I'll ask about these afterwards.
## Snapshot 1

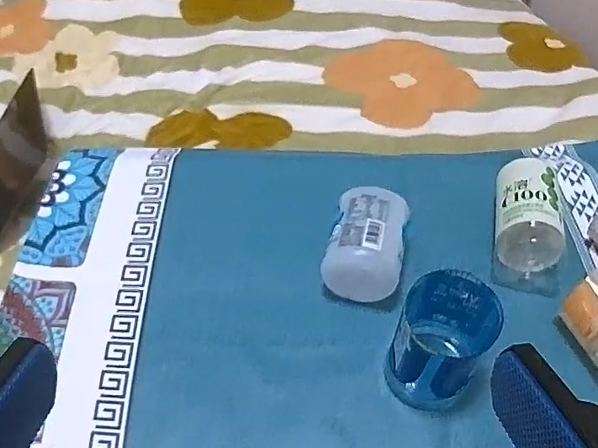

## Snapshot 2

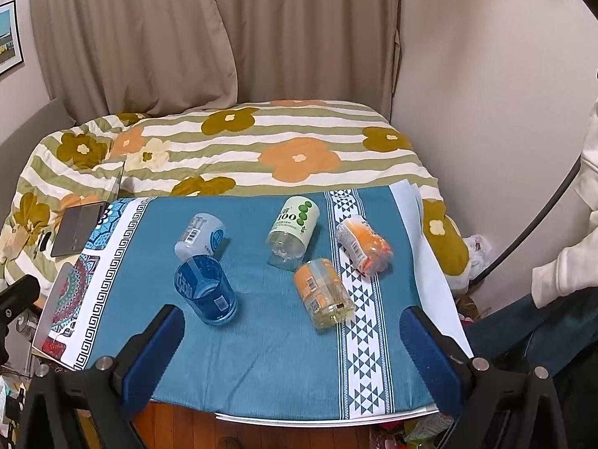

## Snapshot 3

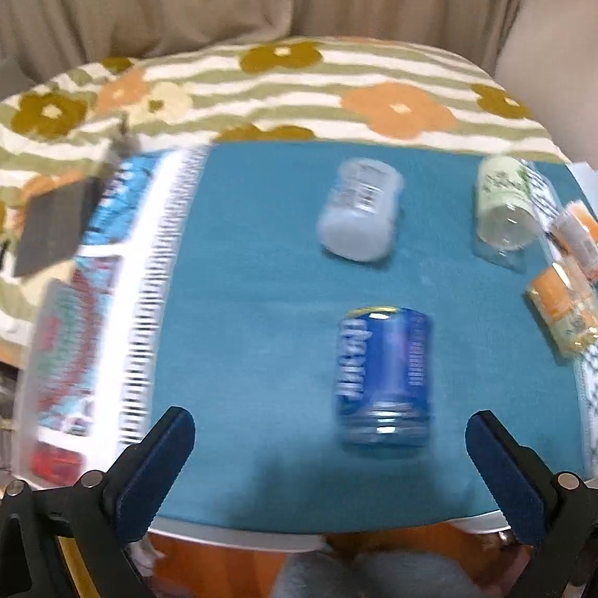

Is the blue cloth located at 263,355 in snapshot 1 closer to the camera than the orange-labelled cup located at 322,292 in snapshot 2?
No
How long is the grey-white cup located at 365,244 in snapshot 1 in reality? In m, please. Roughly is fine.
0.09 m
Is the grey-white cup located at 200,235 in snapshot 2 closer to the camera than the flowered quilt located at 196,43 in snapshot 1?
Yes
